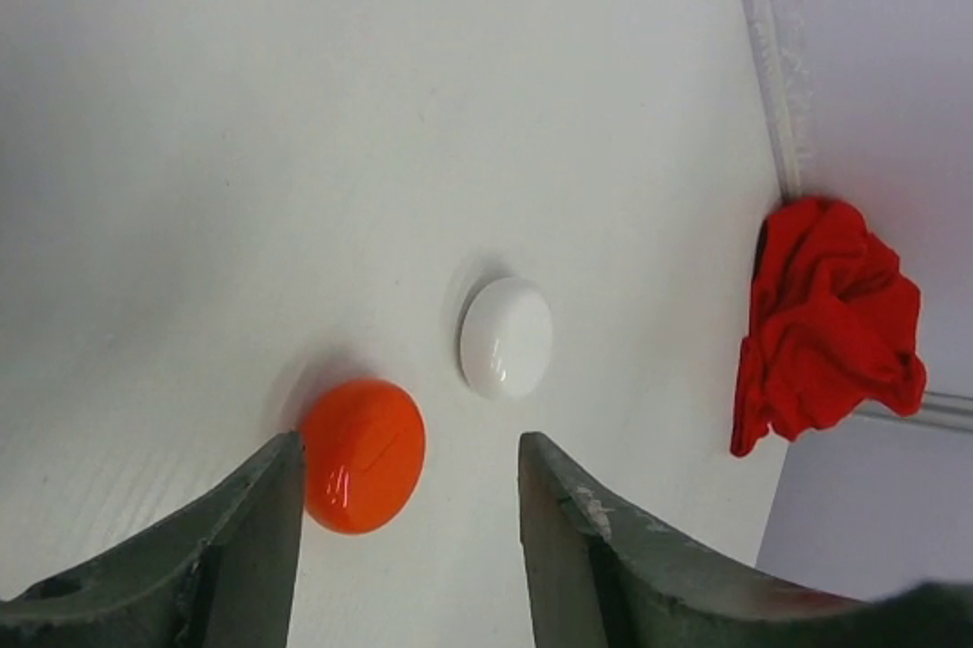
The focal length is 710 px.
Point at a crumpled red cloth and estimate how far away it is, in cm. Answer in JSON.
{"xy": [824, 342], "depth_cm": 54.7}
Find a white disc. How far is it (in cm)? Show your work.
Location: (506, 338)
Endpoints: (500, 400), (509, 274)
Span in pixels = sqrt((509 - 500)^2 + (400 - 274)^2) = 126 px
Physical span: about 4.9 cm
Depth = focal length * physical span / span in pixels = 710 * 4.9 / 126 = 27.6 cm
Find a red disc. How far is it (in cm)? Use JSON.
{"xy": [365, 455], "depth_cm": 20.8}
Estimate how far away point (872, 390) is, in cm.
54.7
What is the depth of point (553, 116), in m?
0.30
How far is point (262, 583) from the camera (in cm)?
10.7
